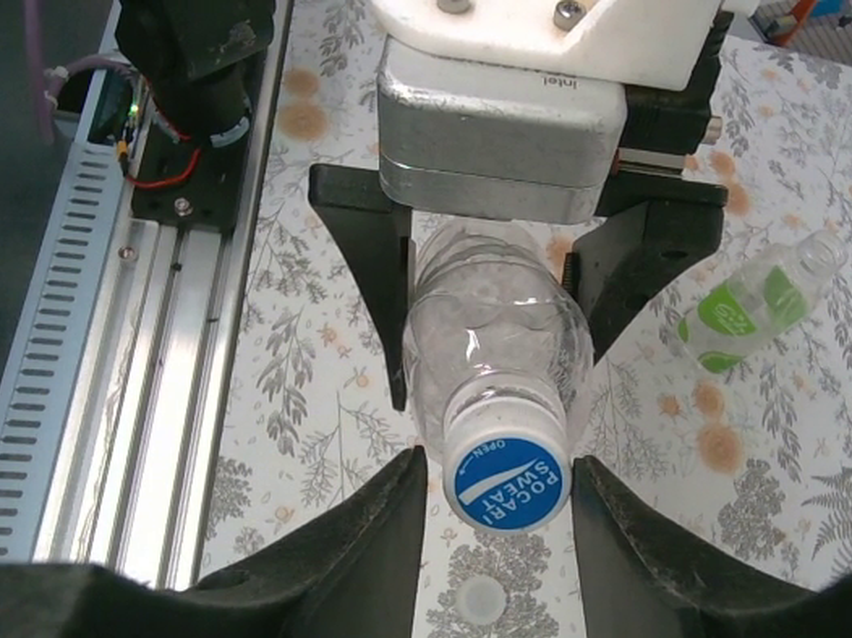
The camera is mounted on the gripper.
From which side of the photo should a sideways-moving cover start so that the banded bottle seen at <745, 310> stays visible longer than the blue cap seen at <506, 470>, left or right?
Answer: Left.
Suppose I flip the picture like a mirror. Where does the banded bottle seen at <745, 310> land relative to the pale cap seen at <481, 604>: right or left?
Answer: Left.
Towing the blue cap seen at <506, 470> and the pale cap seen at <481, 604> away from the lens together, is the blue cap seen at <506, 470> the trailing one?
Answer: Yes.
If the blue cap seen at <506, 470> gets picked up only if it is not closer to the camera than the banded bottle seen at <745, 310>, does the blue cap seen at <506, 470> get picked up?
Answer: No.
